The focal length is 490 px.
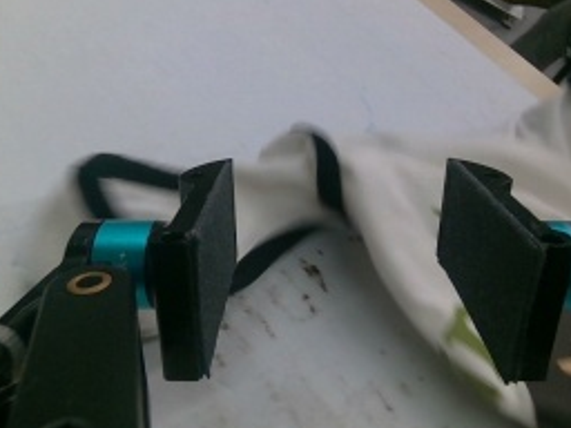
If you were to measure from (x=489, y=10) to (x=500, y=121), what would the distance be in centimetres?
266.4

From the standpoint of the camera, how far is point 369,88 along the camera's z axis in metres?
0.316

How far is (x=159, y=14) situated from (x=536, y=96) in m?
0.317

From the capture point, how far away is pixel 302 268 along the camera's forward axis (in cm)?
19.9

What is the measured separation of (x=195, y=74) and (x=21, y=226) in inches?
5.05

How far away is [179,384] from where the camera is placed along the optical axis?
0.154 metres

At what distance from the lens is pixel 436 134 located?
0.303 metres

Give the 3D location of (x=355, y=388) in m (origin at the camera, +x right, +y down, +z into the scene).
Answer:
(0.025, 0.062, 0.173)

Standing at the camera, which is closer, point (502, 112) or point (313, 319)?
point (313, 319)

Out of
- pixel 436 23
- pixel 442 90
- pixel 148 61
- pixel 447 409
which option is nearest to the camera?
pixel 447 409

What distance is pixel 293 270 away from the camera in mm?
197

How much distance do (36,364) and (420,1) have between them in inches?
19.41

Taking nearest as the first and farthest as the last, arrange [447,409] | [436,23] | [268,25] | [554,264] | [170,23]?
[554,264], [447,409], [170,23], [268,25], [436,23]

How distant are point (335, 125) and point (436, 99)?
0.352ft

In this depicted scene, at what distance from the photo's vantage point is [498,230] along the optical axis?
8.6cm

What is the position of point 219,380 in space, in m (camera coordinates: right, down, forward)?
(-0.021, 0.053, 0.159)

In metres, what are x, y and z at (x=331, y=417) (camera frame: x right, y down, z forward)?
(0.015, 0.068, 0.163)

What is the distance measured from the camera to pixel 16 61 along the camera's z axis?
0.220 metres

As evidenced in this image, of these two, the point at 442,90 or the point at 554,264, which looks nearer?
the point at 554,264

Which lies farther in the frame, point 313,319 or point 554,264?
point 313,319

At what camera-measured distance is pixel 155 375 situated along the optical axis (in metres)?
0.153

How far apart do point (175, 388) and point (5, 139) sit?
11.9 cm

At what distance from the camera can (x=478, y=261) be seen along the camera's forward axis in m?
0.093
